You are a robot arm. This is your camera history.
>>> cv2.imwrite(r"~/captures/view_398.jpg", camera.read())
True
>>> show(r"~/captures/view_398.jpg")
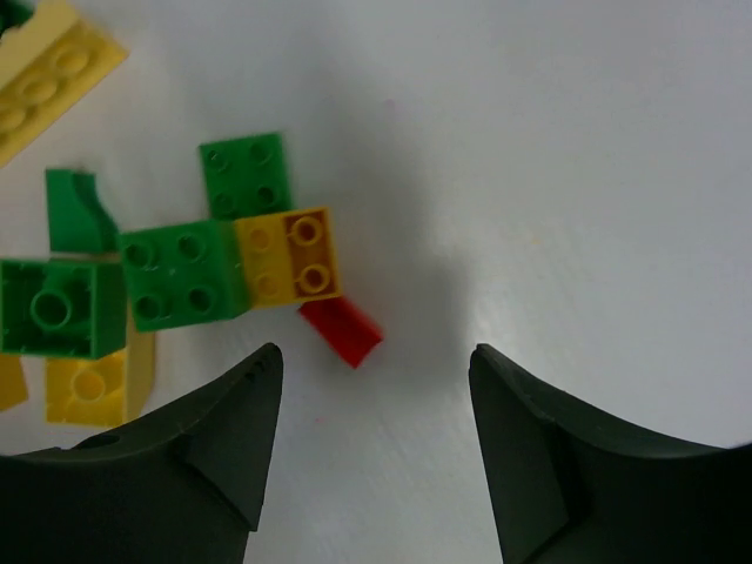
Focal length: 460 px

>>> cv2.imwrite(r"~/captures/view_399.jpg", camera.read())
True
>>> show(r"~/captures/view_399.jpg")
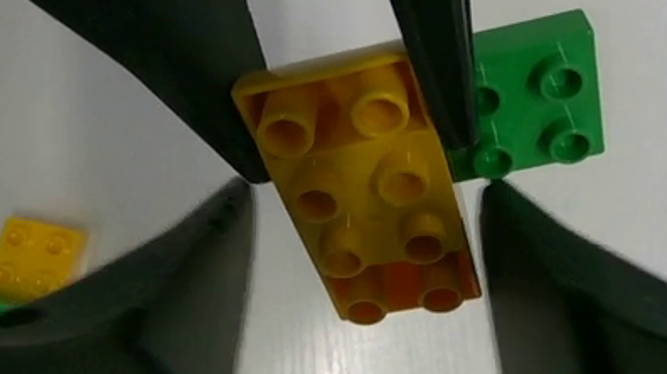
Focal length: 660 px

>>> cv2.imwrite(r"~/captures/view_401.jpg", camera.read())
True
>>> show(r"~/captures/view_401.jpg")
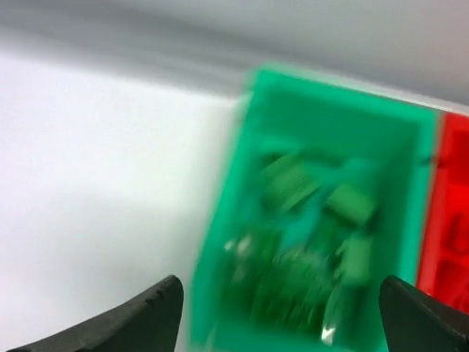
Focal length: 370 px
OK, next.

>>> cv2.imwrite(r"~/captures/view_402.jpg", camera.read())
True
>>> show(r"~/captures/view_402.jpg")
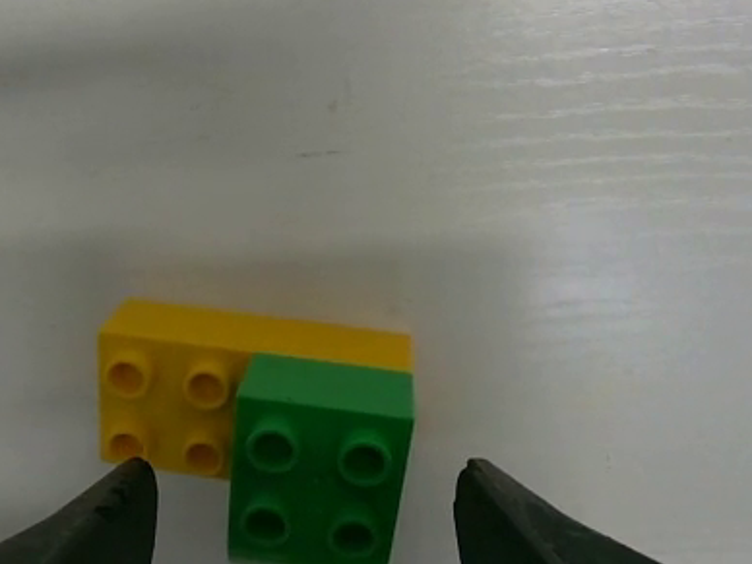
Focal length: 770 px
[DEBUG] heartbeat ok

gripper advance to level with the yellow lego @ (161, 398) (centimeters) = 1
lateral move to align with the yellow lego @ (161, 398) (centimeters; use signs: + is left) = +3
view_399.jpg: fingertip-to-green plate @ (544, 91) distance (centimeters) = 5
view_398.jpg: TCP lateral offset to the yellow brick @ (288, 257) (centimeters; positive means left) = +3
